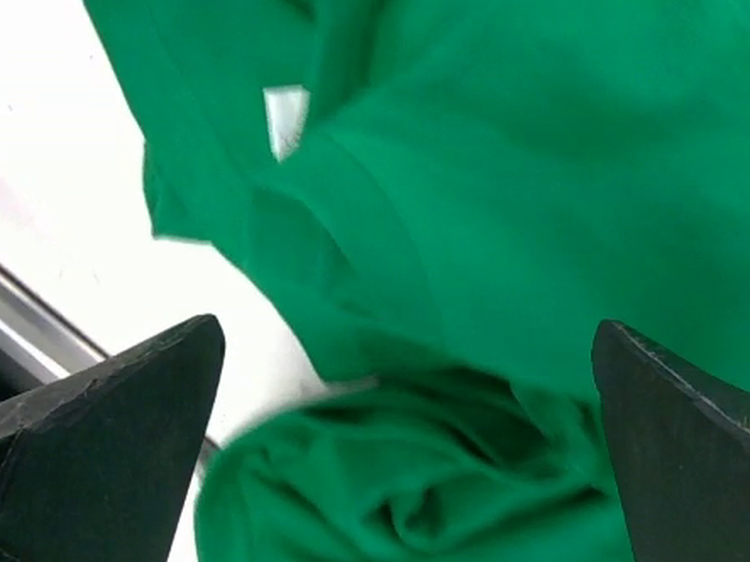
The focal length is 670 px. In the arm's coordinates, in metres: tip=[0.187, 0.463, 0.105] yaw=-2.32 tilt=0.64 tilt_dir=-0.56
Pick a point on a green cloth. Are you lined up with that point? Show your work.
Green cloth: pixel (664, 117)
Spot straight below the gripper: (429, 282)
Gap right in the picture: about 0.064 m
Gap up in the picture: about 0.046 m
Picture right, in the arm's axes = (cos(yaw), sin(yaw)) = (cos(-2.32), sin(-2.32)) = (-0.681, -0.732)
Picture up, in the arm's axes = (-sin(yaw), cos(yaw)) = (0.732, -0.681)
Move = gap right * picture right + gap up * picture up = 0.064 * (-0.681, -0.732) + 0.046 * (0.732, -0.681) = (-0.010, -0.078) m
Target = tip + move = (0.187, 0.463) + (-0.010, -0.078) = (0.177, 0.385) m
Distance to move = sqrt((-0.010)^2 + (-0.078)^2) = 0.079 m
Lined up (within 0.02 m)? 0.079 >= 0.02, so no
